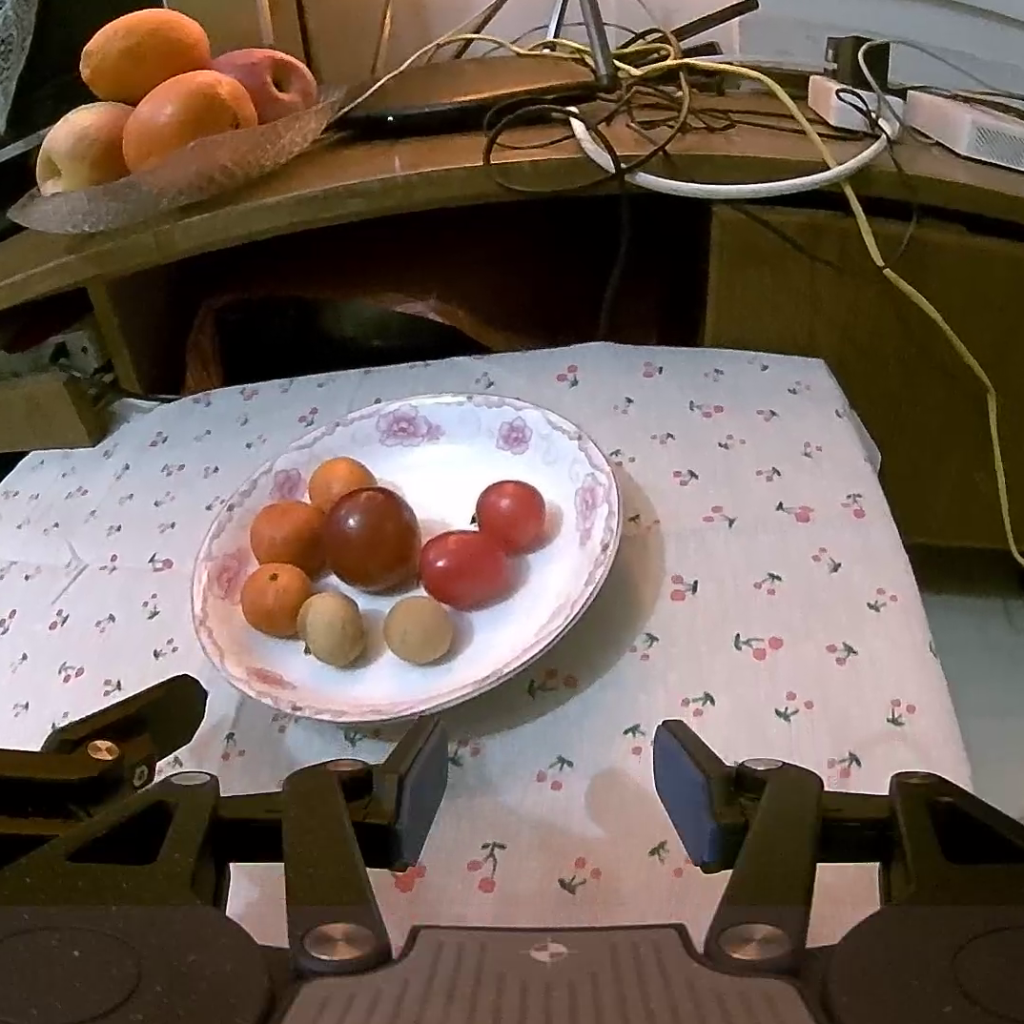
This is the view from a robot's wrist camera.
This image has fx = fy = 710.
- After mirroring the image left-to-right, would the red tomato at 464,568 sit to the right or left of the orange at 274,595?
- left
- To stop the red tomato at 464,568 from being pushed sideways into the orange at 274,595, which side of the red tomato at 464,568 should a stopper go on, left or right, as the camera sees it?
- left
